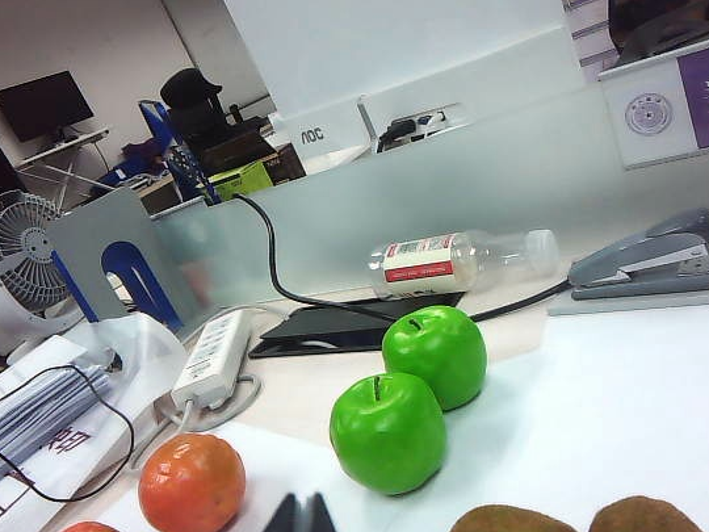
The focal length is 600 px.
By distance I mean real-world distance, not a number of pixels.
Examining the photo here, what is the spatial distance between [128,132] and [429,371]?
4309 millimetres

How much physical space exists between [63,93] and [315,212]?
12.315 ft

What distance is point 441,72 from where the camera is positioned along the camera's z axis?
74.3 centimetres

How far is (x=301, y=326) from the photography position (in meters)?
0.723

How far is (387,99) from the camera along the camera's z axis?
82.5cm

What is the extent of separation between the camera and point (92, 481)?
60.6 cm

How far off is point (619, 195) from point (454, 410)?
0.862 ft

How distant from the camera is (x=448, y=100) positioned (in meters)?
0.755

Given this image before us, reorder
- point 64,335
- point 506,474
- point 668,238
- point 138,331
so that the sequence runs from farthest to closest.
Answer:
point 64,335, point 138,331, point 668,238, point 506,474

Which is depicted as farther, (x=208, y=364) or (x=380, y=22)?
(x=380, y=22)

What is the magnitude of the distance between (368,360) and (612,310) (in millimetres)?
236

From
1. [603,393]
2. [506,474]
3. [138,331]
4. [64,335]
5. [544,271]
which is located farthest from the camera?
[64,335]

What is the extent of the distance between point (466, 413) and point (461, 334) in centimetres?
6.4

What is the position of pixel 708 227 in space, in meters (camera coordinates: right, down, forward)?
(0.267, -0.029, 0.451)

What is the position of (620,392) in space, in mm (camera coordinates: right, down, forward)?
(183, 87, 412)

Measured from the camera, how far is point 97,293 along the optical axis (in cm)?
86.3

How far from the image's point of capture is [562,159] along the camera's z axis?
1.871 feet

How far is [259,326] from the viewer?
824 millimetres

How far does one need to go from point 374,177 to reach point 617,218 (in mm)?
264

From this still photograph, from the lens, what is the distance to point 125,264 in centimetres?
91.2

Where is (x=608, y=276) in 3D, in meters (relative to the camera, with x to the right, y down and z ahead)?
(0.217, 0.009, 0.511)

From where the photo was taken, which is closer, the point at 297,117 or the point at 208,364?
the point at 208,364

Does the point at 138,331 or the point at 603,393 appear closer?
the point at 603,393
